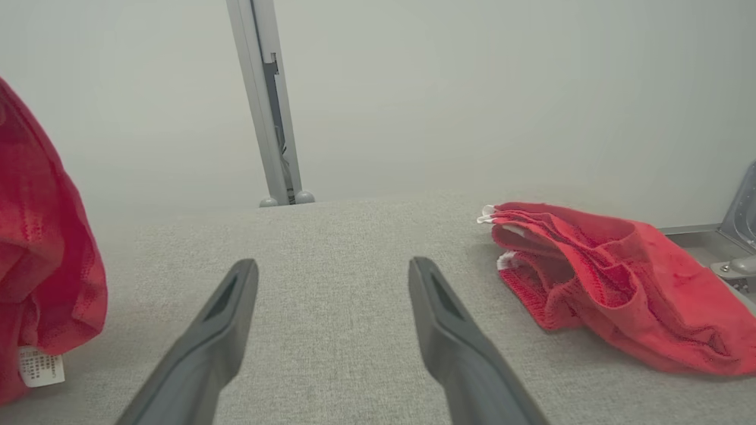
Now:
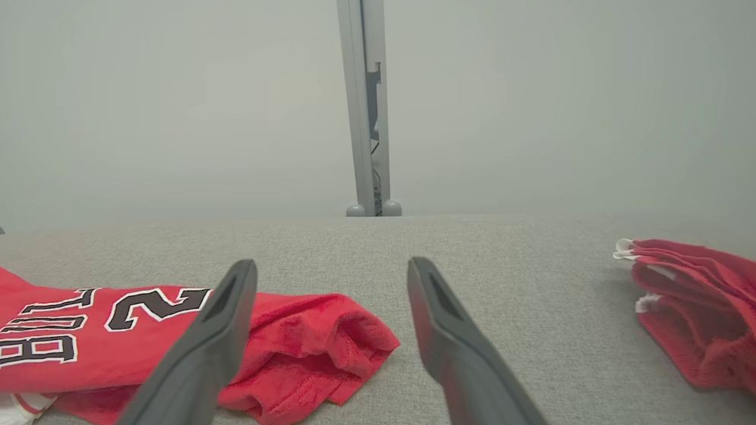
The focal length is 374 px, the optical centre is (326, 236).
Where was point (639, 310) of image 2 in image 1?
[500, 267]
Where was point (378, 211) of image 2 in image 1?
[291, 202]
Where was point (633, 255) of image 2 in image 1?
[491, 218]
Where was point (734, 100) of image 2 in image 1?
[595, 80]
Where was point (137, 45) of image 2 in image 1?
[9, 39]
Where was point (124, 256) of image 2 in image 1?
out of view
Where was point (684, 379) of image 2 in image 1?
[536, 324]
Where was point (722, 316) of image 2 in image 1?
[563, 264]
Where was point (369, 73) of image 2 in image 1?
[266, 64]
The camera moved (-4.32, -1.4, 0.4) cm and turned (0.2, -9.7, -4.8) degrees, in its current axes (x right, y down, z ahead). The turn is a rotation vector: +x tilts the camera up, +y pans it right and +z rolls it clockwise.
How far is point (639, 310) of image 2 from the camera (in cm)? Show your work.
Same point in image 1: (500, 267)
Lens distortion: too large to triangulate
Depth ≈ 26.1 cm
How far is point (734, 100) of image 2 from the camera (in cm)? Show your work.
Same point in image 1: (595, 80)
Lens distortion: too large to triangulate
Depth ≈ 55.5 cm
